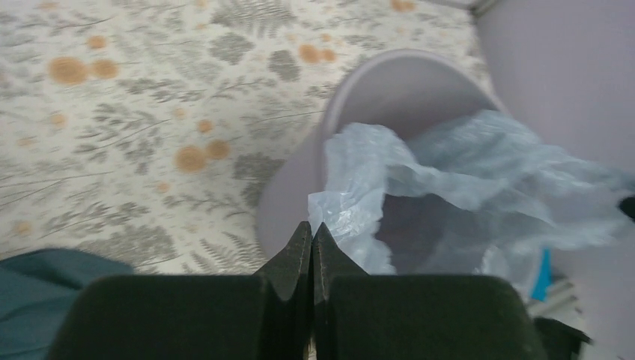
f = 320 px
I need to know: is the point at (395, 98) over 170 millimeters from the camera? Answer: yes
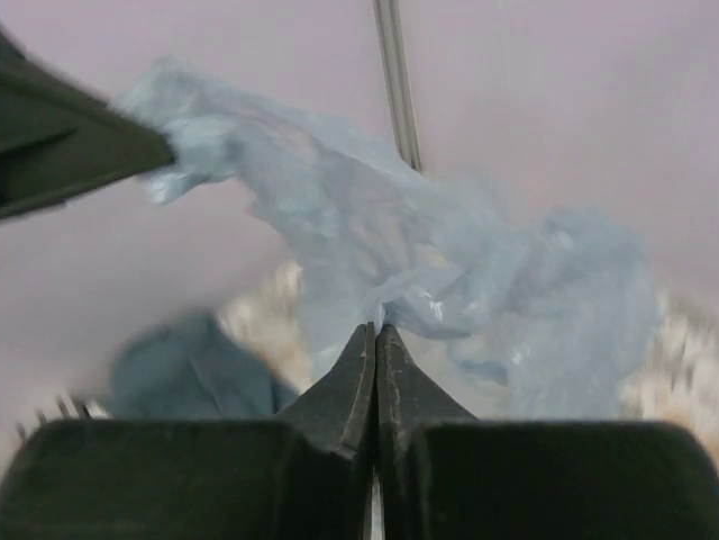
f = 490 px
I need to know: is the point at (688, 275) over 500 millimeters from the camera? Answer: yes
